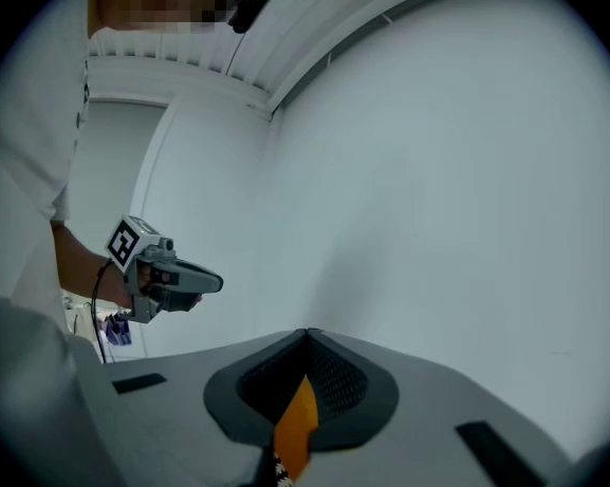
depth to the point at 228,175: 130 cm.
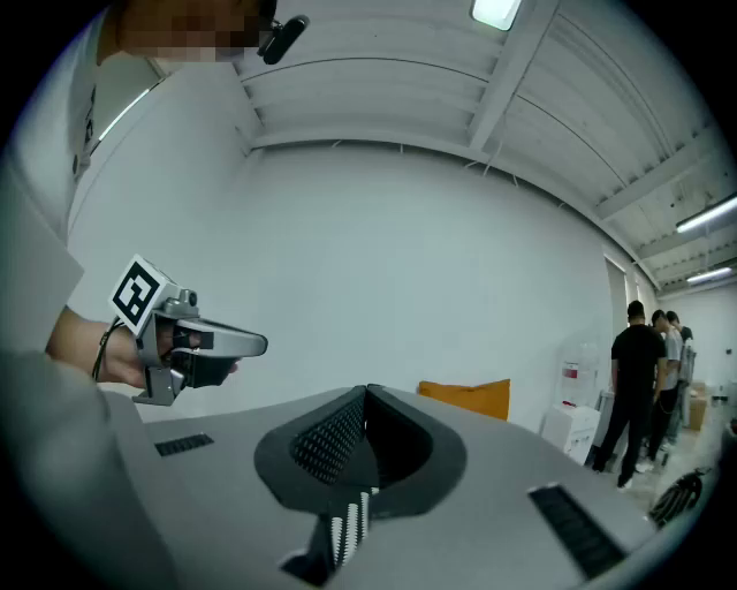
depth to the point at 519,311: 104 cm.
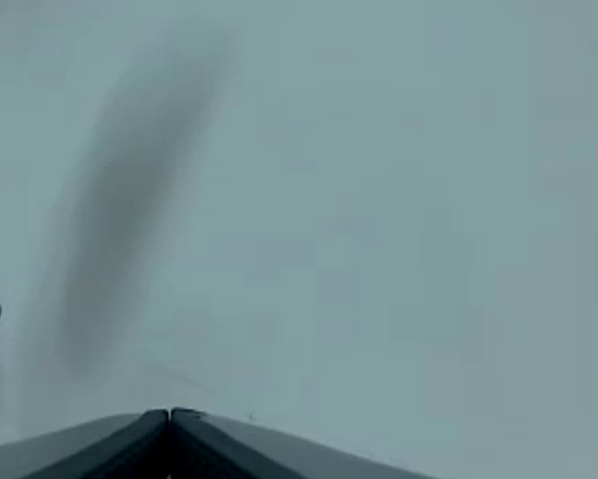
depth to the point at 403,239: 37 cm.
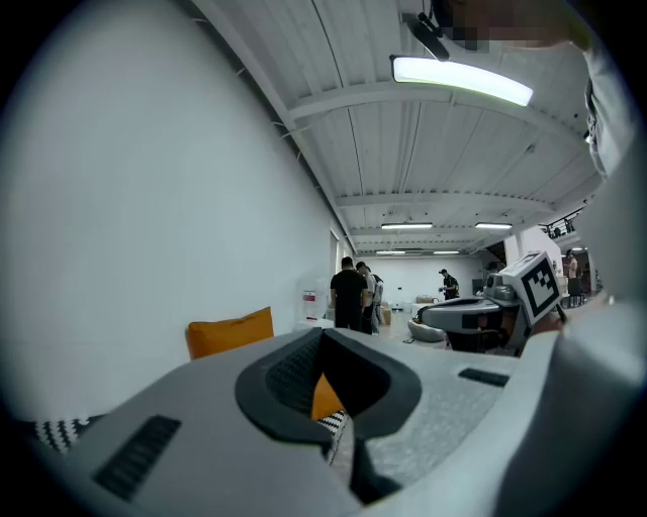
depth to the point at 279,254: 144 cm.
